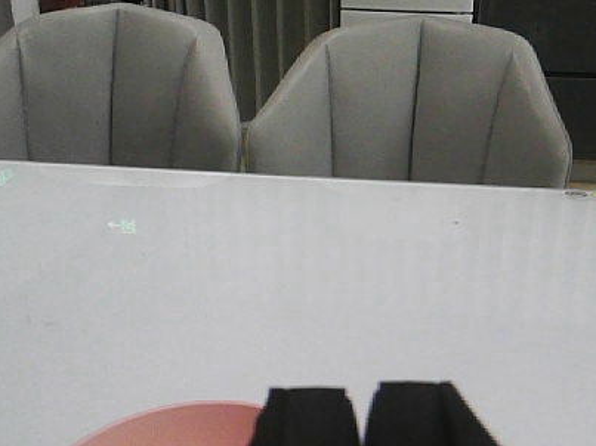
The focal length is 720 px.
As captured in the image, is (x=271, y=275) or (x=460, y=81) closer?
(x=271, y=275)

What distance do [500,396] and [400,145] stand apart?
73.7 centimetres

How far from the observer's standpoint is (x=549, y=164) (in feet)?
3.308

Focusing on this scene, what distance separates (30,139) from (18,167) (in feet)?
0.702

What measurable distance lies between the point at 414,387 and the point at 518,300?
1.696 ft

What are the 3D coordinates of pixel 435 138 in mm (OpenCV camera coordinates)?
(220, -136, 1150)

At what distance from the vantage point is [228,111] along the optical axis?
1.104m

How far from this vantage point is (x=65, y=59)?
3.967 ft

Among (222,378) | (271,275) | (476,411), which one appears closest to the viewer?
(476,411)

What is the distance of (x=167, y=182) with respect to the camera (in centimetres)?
92.2

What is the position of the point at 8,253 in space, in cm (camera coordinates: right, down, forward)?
(-27.8, 3.0, 72.7)

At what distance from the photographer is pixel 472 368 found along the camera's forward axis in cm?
50.5

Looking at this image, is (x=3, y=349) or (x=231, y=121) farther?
(x=231, y=121)

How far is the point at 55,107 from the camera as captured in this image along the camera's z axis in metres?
1.206

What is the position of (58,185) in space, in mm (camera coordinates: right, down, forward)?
(-292, -46, 920)

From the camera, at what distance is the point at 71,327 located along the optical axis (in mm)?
582

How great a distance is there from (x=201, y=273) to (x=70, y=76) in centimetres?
67.2

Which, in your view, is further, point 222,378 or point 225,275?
point 225,275

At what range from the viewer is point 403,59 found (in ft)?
3.832

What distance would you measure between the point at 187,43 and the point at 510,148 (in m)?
0.534

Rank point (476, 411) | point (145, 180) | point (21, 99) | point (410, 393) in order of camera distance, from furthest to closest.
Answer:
point (21, 99) → point (145, 180) → point (476, 411) → point (410, 393)

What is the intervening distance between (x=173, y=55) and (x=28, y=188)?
369mm

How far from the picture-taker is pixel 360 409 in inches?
18.34
